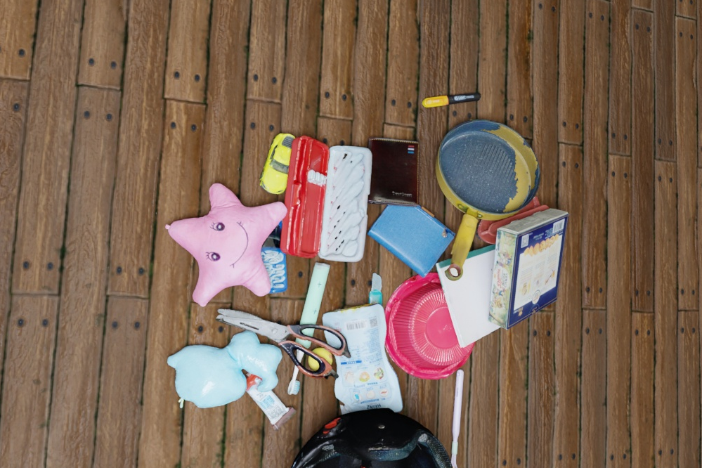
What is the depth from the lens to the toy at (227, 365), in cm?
101.0
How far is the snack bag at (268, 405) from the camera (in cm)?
104.6
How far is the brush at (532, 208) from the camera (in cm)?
122.0
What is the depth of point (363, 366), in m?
1.079
